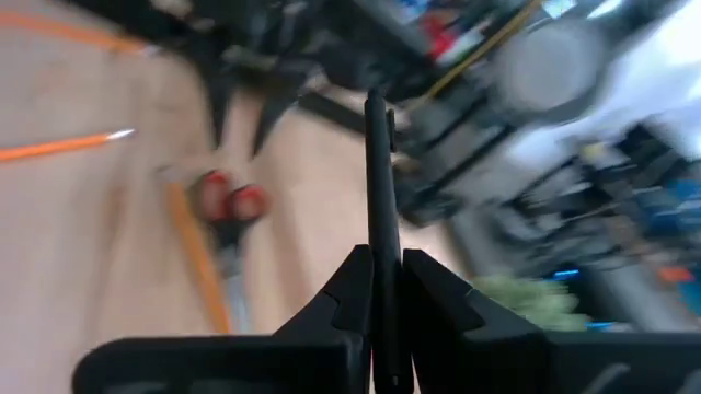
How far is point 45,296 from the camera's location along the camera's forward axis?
0.22m

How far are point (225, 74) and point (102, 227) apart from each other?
0.15m

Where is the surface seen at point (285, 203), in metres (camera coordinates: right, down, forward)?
(-0.085, 0.007, 0.421)

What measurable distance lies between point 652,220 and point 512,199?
3.545ft

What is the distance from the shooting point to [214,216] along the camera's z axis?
1.121ft

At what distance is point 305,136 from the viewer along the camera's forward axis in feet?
1.78

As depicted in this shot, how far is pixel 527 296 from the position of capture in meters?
0.38

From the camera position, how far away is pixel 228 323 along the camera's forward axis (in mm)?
286

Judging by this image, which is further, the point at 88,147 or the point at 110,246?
the point at 88,147

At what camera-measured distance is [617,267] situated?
2.79 metres

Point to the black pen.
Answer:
(381, 236)

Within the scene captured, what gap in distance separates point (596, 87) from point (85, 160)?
51.5 centimetres

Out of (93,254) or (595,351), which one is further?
(93,254)

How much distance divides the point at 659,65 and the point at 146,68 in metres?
4.42

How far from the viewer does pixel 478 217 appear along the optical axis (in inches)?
126.59

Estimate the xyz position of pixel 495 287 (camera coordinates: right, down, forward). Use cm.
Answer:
(15.6, 10.2, 39.9)

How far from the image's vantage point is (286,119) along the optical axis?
538mm

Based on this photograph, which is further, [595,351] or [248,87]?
[248,87]
